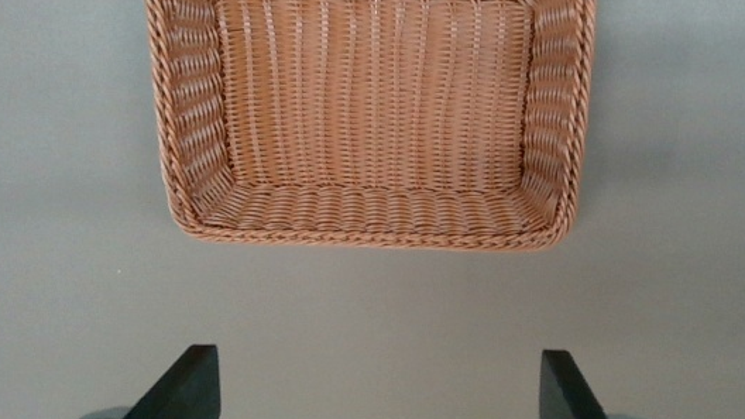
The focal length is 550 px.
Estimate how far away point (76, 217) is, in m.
0.529
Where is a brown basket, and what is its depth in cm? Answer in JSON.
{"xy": [361, 89], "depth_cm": 49.0}
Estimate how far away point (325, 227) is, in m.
0.476
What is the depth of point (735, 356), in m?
0.572
